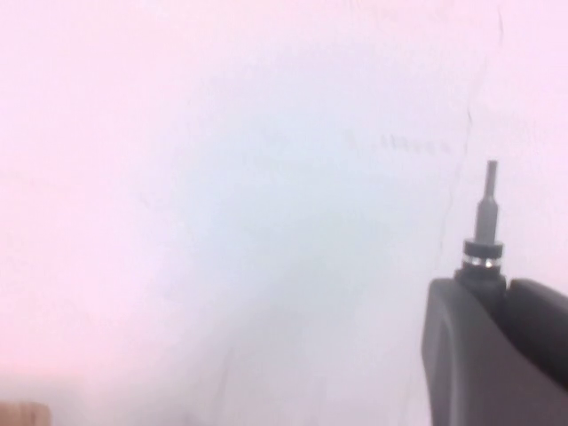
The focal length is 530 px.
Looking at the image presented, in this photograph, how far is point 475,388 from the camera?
74 mm

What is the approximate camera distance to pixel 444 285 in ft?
0.374

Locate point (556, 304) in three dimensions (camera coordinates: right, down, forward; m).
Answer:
(0.053, 0.016, 0.102)

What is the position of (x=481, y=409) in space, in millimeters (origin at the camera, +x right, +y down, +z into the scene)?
(26, 24, 68)

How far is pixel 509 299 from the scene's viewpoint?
114 millimetres

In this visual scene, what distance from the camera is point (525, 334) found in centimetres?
10.8

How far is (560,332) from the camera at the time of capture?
96 millimetres

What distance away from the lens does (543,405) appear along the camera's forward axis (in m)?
0.069

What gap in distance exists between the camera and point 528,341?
107 mm

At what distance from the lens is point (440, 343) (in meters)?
0.102

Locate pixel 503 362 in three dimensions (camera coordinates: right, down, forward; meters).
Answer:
(0.034, 0.022, 0.081)

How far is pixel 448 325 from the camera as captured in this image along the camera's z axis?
95 millimetres
